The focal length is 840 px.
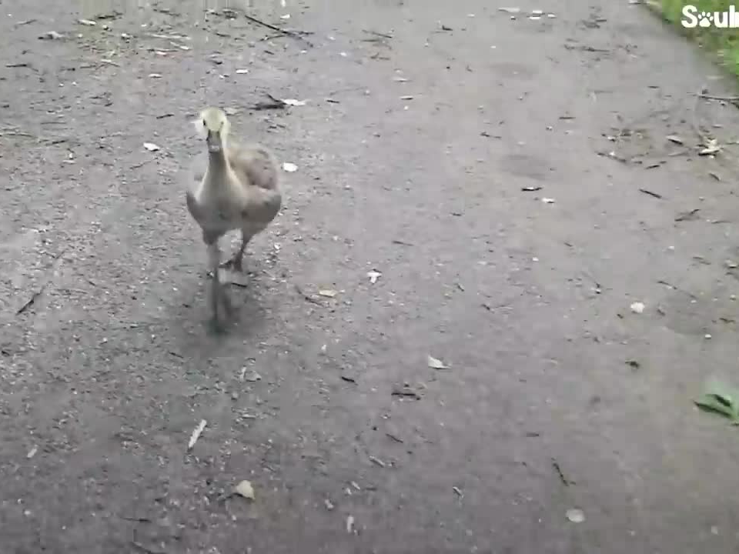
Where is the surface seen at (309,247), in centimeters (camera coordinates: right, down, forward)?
(-24, -12, 334)

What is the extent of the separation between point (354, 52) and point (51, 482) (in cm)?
349

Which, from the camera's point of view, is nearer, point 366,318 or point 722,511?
point 722,511

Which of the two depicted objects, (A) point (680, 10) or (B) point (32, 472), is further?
(A) point (680, 10)

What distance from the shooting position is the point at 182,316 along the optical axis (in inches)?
115

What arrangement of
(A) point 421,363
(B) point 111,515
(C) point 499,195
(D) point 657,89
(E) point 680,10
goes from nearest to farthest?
(B) point 111,515
(A) point 421,363
(C) point 499,195
(D) point 657,89
(E) point 680,10

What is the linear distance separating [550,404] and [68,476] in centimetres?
145

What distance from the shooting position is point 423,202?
3.68 meters

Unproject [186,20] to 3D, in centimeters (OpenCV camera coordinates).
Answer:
(-118, -166, 542)

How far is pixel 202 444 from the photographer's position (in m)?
2.45

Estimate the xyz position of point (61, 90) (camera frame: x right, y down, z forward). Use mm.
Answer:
(-1630, -990, 4408)

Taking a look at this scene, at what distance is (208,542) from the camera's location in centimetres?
217

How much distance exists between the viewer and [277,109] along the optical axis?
14.3 feet

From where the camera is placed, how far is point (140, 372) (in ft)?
8.82

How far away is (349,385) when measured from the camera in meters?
2.70

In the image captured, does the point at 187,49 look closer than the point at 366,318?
No

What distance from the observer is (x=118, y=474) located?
234 cm

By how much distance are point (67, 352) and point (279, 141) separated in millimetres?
1695

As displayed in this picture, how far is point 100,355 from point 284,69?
255 centimetres

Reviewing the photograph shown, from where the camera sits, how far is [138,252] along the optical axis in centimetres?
323

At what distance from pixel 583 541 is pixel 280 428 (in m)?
0.90

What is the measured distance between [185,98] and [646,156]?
234 cm

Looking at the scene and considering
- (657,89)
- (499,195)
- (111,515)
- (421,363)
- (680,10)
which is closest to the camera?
(111,515)
